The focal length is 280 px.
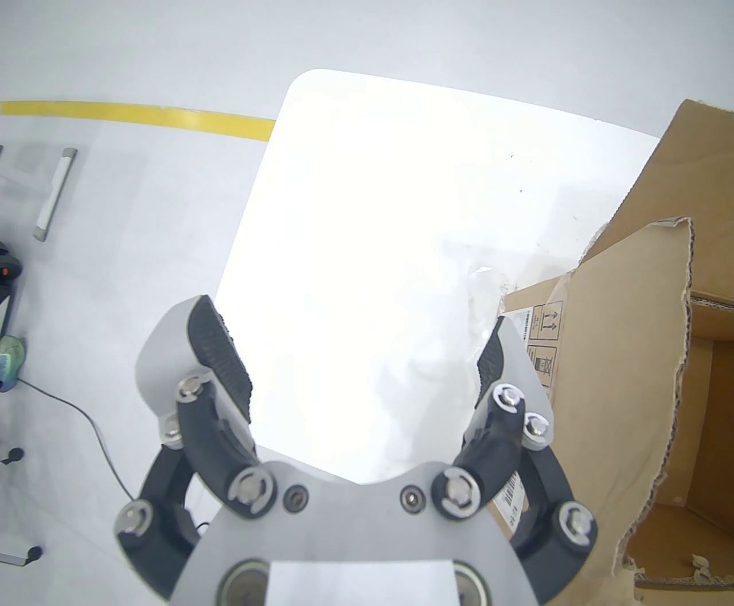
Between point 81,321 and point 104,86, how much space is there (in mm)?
1207

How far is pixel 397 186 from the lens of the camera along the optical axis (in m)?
0.404

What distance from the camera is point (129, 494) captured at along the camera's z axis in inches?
40.92

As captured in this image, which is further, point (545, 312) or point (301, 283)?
point (301, 283)

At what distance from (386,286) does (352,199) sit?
0.464 ft

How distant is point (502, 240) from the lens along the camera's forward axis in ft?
1.237

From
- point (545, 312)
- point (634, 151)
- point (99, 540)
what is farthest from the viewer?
point (99, 540)

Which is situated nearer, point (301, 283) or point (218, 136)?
point (301, 283)

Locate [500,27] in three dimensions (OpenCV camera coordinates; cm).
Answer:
(60.2, -116.9, 105.1)

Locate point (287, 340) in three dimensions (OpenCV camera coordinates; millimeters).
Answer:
(-101, 50, 401)

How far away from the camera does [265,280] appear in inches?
16.33

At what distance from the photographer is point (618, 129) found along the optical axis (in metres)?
0.366

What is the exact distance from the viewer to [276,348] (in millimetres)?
401

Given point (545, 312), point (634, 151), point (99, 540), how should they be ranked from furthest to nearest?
1. point (99, 540)
2. point (634, 151)
3. point (545, 312)

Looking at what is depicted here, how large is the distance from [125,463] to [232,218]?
109.4 cm

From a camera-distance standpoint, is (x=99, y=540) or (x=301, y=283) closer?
(x=301, y=283)

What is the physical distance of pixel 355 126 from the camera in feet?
1.381

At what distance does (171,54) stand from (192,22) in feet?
0.679

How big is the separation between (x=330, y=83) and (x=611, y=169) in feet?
1.461

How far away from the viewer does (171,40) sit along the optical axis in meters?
1.241

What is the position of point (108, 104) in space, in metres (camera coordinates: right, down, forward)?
(-1.244, -1.008, 1.248)

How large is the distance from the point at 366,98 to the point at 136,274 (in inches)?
47.53

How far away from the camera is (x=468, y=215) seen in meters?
0.387
